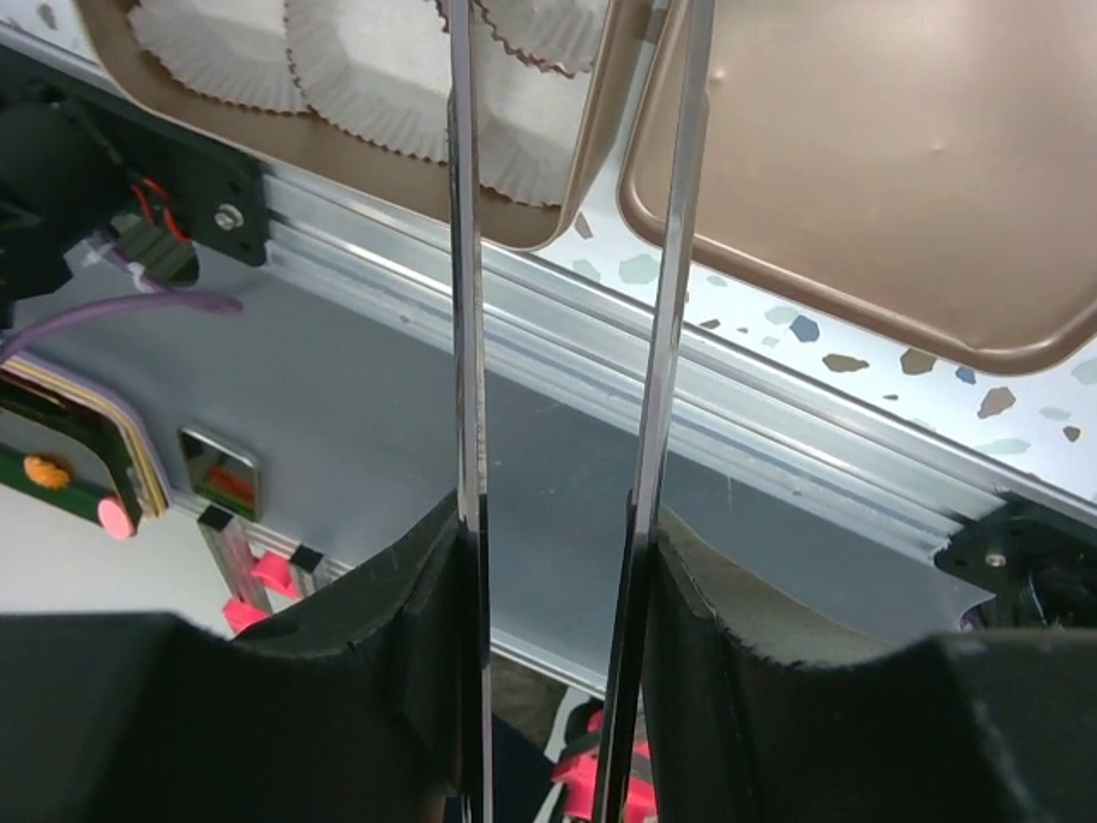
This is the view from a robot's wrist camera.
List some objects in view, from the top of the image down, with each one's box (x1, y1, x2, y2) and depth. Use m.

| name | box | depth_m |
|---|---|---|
| brown baking tray | [619, 0, 1097, 374] | 0.231 |
| white paper baking cup | [129, 0, 307, 113] | 0.267 |
| white paper baking cup | [286, 0, 451, 161] | 0.262 |
| white paper baking cup | [477, 27, 590, 206] | 0.245 |
| red clamp | [250, 552, 300, 598] | 0.817 |
| red clamp | [223, 598, 269, 634] | 0.924 |

